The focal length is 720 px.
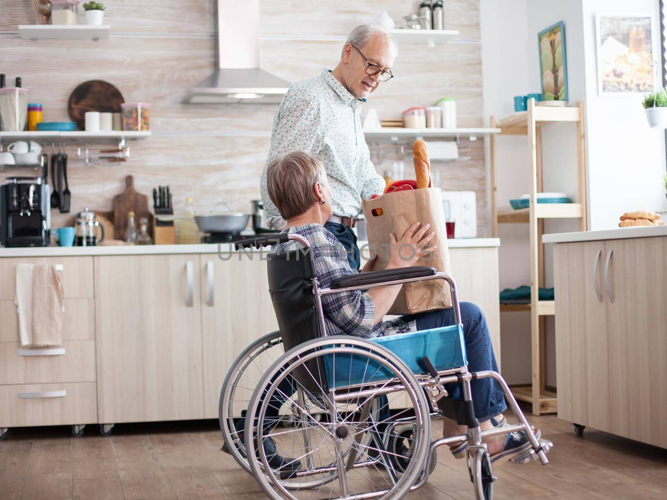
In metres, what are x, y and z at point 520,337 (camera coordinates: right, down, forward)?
(1.09, 0.51, 4.21)

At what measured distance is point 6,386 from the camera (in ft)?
10.6

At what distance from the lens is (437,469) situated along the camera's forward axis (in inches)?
99.4

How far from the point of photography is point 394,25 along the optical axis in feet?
13.3

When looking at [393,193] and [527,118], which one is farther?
[527,118]

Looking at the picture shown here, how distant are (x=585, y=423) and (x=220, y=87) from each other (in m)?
2.32

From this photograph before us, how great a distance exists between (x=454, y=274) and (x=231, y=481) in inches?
62.5

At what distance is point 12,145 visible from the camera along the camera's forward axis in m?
3.70

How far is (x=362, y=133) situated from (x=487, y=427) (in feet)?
3.77

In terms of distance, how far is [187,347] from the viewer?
132 inches

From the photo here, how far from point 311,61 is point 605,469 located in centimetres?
261

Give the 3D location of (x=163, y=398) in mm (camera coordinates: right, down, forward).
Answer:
(-788, 688, 3339)

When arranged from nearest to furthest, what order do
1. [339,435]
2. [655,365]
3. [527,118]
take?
[339,435]
[655,365]
[527,118]

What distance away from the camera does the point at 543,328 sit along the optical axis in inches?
157

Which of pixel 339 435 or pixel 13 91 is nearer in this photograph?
pixel 339 435

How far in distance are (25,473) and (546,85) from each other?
3186 millimetres

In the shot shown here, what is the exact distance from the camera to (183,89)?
393 centimetres

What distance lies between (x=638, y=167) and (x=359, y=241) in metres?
1.48

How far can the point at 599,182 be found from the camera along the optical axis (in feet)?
12.1

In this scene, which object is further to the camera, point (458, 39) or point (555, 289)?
point (458, 39)

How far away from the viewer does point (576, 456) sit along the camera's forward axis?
2.65 metres

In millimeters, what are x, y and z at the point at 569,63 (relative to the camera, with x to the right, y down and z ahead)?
(1244, -985, 3816)

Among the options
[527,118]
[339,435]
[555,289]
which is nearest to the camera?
[339,435]
